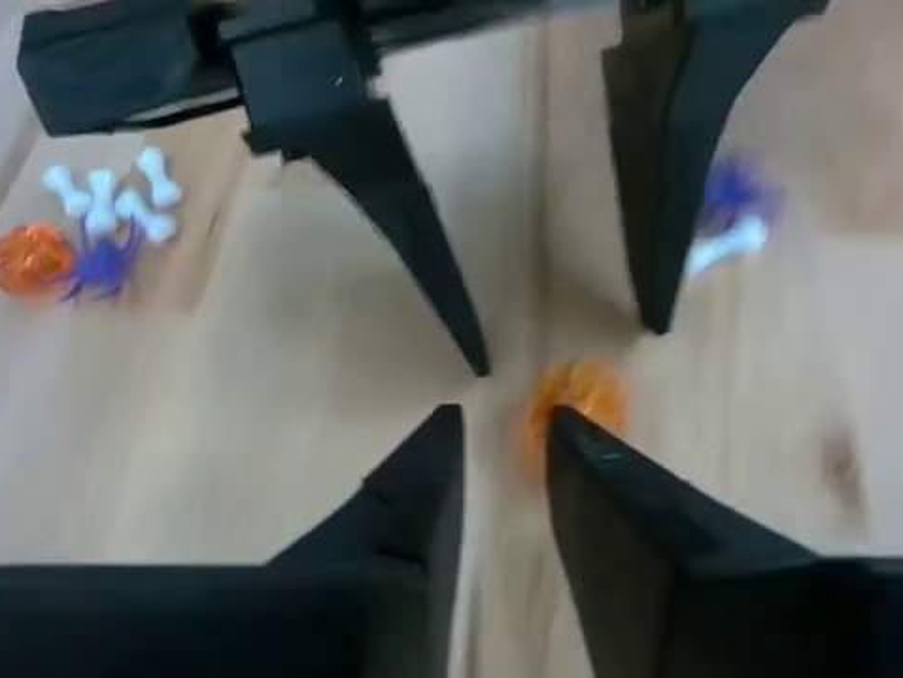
- Give three numbers, x, y, z, in inches: the position of the purple spider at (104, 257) relative to the camera, with axes x right, y down, z forward.
= (-4.4, -1.0, 7.6)
- Express the location of the white bone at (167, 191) relative to the camera as a 3D vector in inches, with the axes being x right, y down, z forward.
= (-3.8, -1.9, 8.0)
- What translation vector, in inches, points from the camera to the orange trinket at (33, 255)? Axes: x right, y down, z forward.
= (-5.2, -1.0, 7.5)
